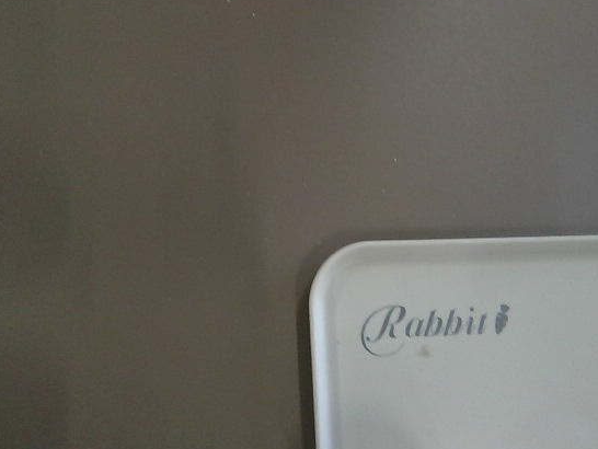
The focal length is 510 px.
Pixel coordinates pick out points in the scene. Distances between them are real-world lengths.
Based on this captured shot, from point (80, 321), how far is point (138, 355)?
0.121 feet

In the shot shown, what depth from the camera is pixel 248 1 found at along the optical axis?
313 millimetres

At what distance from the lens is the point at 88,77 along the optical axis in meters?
0.301

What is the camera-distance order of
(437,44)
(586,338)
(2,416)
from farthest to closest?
(437,44) → (586,338) → (2,416)

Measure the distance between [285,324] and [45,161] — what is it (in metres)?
0.165

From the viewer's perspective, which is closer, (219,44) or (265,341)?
(265,341)

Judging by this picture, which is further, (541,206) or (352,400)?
(541,206)

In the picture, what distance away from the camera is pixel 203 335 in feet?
0.932

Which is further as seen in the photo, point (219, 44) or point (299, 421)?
point (219, 44)

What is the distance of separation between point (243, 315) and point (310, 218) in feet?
0.221

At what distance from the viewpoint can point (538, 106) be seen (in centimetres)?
31.3

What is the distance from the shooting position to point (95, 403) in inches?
10.88

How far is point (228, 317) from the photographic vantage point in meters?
0.286

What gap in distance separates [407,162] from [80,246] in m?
0.194

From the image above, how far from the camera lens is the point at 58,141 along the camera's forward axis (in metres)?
0.295

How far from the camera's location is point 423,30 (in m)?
0.316

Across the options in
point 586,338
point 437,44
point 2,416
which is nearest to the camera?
point 2,416

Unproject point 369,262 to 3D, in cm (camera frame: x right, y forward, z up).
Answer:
(4.1, 29.2, -2.2)

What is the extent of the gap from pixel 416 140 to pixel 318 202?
0.071m

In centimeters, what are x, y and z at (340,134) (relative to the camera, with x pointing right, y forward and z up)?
(2.5, 30.4, 5.4)

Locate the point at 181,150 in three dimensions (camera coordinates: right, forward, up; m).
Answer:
(-0.068, 0.298, 0.043)

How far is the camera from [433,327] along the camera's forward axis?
0.289 metres

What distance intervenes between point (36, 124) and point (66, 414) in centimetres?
16.3
